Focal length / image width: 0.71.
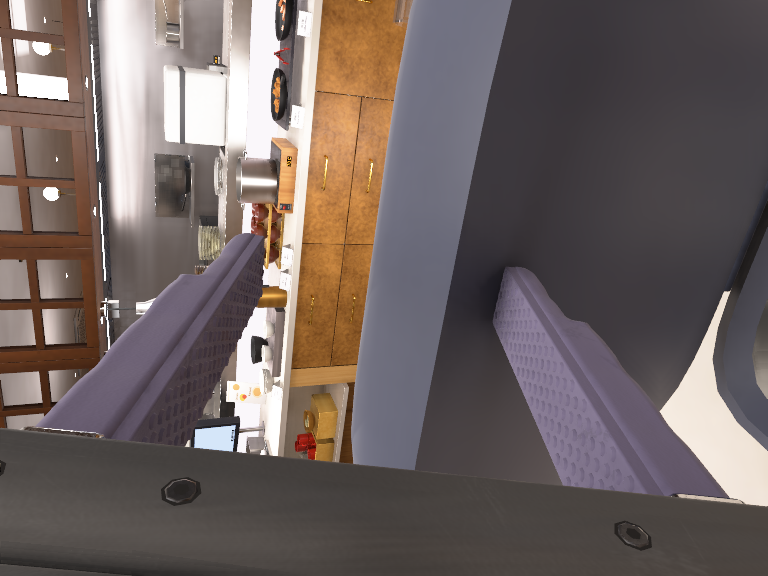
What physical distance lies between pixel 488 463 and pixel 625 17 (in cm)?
19.7

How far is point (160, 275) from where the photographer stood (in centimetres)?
596.1

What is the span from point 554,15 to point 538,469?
23.8cm

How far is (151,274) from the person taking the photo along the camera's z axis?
19.433 feet

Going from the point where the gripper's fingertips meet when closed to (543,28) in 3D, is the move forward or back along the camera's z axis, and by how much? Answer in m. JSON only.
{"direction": "back", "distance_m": 0.038}

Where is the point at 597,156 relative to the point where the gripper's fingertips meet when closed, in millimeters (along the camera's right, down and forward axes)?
(87, -51, 15)

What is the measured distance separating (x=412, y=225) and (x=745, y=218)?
340mm

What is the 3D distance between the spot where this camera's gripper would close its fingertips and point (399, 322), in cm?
1.7

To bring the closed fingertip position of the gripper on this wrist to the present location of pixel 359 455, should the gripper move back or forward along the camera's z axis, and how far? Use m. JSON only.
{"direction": "forward", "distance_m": 0.042}

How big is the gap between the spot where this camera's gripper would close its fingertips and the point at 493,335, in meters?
0.051

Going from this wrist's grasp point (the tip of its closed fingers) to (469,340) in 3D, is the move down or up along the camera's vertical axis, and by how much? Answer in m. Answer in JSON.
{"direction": "down", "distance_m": 0.023}

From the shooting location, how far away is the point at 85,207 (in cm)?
252.6

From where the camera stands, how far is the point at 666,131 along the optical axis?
0.851 feet

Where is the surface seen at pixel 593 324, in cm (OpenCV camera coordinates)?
(10.9, 1.9, 28.8)

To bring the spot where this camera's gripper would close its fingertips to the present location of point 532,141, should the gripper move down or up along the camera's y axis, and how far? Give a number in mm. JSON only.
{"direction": "up", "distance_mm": 47}

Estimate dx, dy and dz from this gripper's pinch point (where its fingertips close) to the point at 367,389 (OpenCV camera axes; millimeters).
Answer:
(-6, 46, 27)

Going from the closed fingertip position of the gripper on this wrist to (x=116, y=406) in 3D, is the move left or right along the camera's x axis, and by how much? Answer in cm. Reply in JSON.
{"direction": "left", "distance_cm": 4.7}

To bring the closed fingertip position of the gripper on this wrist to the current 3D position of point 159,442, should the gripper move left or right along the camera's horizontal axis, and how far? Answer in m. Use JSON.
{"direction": "left", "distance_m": 0.043}

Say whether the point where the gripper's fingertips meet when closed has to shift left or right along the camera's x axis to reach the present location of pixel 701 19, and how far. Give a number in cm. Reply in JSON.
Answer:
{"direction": "right", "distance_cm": 13.9}

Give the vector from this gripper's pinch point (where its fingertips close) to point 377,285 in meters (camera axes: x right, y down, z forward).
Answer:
(-0.002, 0.002, 0.013)
